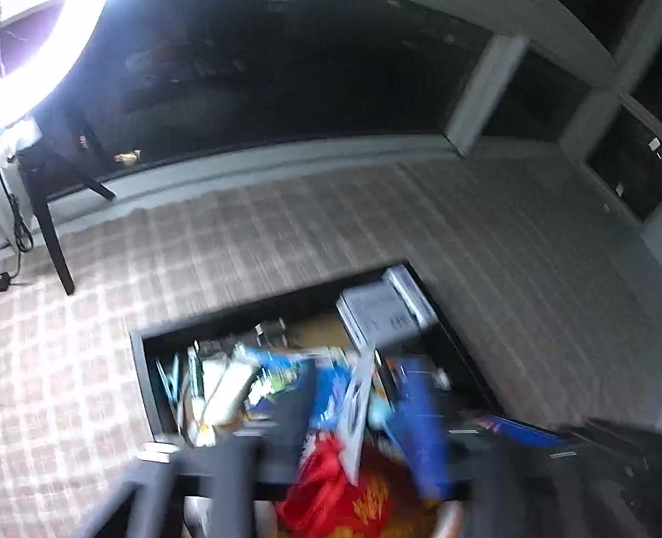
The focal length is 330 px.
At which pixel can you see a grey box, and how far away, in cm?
(376,311), 32.0 cm

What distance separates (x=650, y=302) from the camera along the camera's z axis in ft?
1.782

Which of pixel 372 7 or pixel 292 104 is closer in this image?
pixel 372 7

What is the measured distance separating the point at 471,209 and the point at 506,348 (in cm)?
26.9

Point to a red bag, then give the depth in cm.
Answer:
[354, 505], 17.8 cm

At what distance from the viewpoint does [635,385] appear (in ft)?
1.255

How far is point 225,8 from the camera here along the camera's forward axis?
319 mm

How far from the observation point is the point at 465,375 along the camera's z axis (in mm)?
309

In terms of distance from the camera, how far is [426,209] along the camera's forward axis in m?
0.519

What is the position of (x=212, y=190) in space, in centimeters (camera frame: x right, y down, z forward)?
(-17.3, -11.2, 45.1)

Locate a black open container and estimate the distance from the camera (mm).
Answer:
(139,360), 253 mm

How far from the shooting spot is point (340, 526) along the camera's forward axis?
17.2 cm

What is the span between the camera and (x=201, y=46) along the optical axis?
1.148 ft

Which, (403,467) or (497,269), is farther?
(497,269)

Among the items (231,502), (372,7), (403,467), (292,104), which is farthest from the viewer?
(292,104)

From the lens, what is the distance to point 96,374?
269 mm

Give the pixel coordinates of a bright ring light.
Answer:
(19, 3)

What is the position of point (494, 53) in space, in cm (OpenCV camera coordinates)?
(33.3, -46.6, 53.3)

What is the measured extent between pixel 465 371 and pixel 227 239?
1.045 feet

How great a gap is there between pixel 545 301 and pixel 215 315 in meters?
0.481

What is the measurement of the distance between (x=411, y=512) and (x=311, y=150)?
53.0 centimetres
